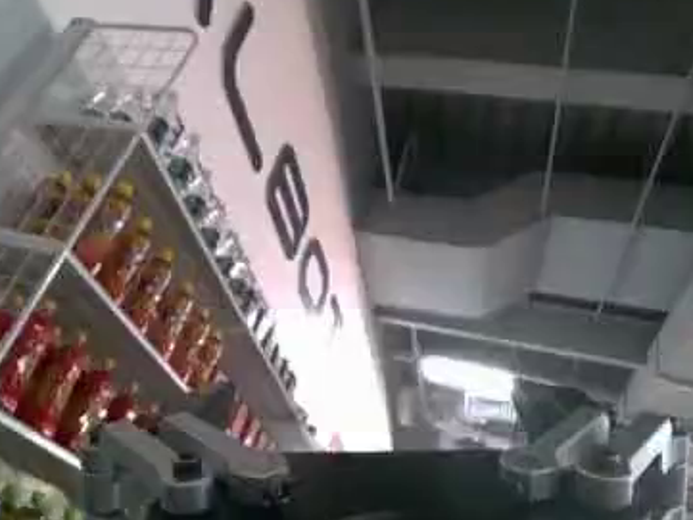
Estimate the distance from the camera to the point at (148, 236). [metres] Use a full sentence.
The depth of the point at (148, 236) is 1.041m.

From the camera, how far is the point at (43, 400)? [metres] Use a full sentence.
As far as I can tell, the point at (43, 400) is 0.836m from the camera.

Which is farther away in this picture, the point at (194, 359) or the point at (144, 306)? Use a full sentence.
Comparing the point at (144, 306) and the point at (194, 359), the more distant object is the point at (194, 359).

How long would a straight line from the point at (146, 256) to the point at (43, 400) be? [metres] Use a full sentence.
A string stretched from the point at (146, 256) to the point at (43, 400) would measure 0.303m.

If I'm looking through this camera, how far away is the point at (146, 256)? [metres] Use a full sentence.
From the viewpoint of this photo, the point at (146, 256) is 1.059m away.

What depth does the camera see the point at (62, 114) at? [metres] Use a full sentence.
The estimated depth of the point at (62, 114) from the camera is 0.949m.

Give me the depth of the point at (173, 384). [metres] Use a full sentence.
Along the camera's viewing axis, the point at (173, 384) is 1.094m out.

Distance from the point at (194, 359) to the point at (62, 114)? [metres] Use a full sentence.
The point at (62, 114) and the point at (194, 359) are 0.496m apart.

